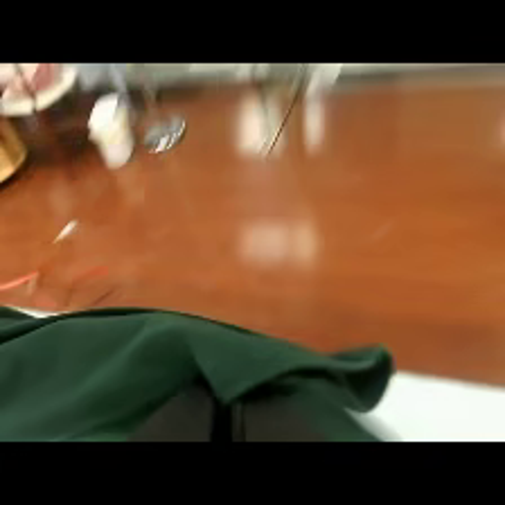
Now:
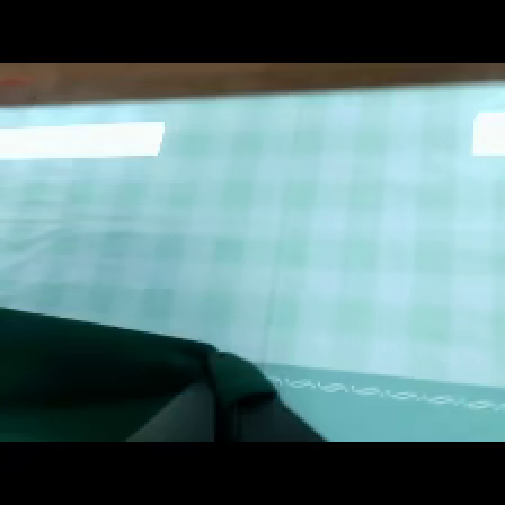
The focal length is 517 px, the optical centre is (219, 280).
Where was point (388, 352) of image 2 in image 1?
out of view
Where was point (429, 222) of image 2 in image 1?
out of view
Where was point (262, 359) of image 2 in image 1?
out of view
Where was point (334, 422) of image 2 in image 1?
out of view
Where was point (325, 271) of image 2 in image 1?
out of view
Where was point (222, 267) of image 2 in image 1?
out of view
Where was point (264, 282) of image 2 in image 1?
out of view
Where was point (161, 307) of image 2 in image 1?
out of view
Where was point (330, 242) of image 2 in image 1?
out of view
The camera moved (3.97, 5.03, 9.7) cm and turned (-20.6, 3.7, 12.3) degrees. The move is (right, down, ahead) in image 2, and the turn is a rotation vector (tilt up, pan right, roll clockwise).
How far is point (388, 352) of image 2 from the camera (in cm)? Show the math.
In image 1: out of view, so can't triangulate
Estimated depth ≈ 54.7 cm
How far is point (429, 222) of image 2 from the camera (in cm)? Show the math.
In image 1: out of view, so can't triangulate
Estimated depth ≈ 58.7 cm
